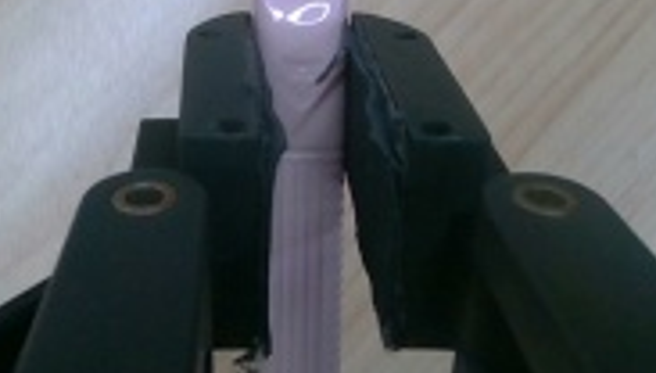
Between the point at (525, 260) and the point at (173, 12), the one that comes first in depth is the point at (525, 260).
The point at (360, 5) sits 20.0 cm from the camera.
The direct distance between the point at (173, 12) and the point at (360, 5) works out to 4.8 cm.
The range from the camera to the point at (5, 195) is 18.4 cm.
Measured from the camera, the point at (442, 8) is 20.4 cm away.
